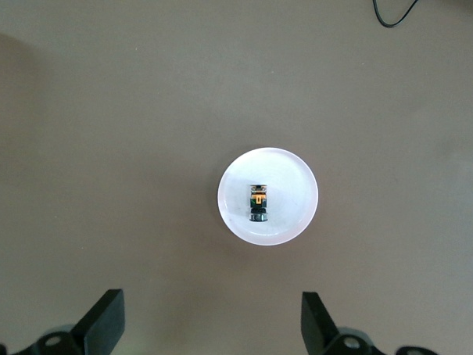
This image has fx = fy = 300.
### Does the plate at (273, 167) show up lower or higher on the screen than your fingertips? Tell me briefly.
In the image, the plate at (273, 167) appears higher than the fingertips.

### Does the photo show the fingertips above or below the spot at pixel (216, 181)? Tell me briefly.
The fingertips appear below the spot at pixel (216, 181) in the photo.

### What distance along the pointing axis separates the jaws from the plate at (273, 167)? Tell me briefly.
Approx. 40.6 centimeters.

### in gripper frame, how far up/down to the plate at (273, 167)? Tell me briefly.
The gripper should go 5.2 centimeters up.

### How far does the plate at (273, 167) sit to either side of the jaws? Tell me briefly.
For the plate at (273, 167): 8.4 centimeters to the right.

